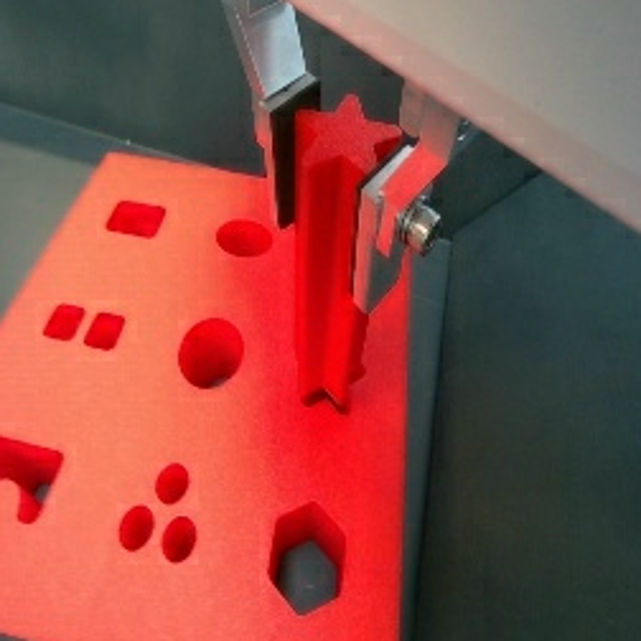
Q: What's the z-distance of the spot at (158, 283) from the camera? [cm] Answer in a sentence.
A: The range from the camera to the spot at (158, 283) is 24.0 centimeters.
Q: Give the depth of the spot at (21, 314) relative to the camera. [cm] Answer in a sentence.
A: The z-distance from the camera to the spot at (21, 314) is 22.4 centimeters.
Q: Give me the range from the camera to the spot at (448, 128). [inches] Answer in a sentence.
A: The camera is separated from the spot at (448, 128) by 3.8 inches.
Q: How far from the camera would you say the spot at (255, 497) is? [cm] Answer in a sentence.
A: The camera is separated from the spot at (255, 497) by 18.5 centimeters.
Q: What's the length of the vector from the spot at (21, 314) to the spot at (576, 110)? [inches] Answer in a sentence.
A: The segment joining the spot at (21, 314) and the spot at (576, 110) has a length of 10.5 inches.
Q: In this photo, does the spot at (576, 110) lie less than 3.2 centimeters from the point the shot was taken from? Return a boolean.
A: false
